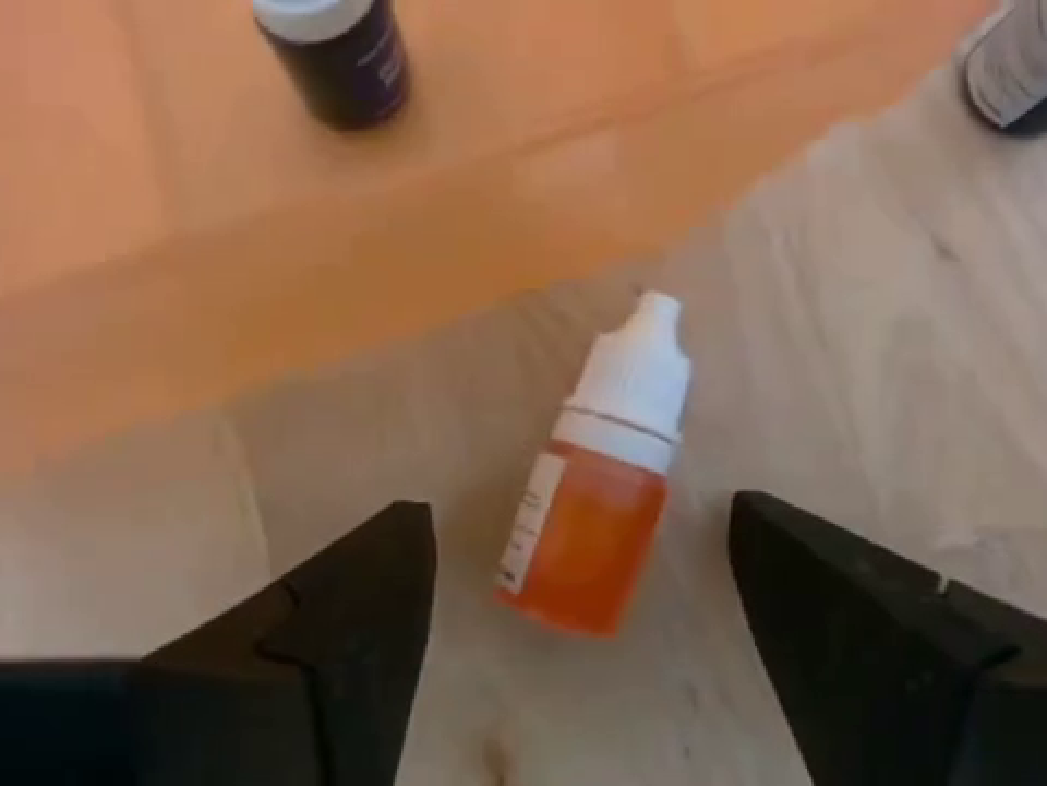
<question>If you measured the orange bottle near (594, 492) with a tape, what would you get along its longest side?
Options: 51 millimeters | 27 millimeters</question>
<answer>51 millimeters</answer>
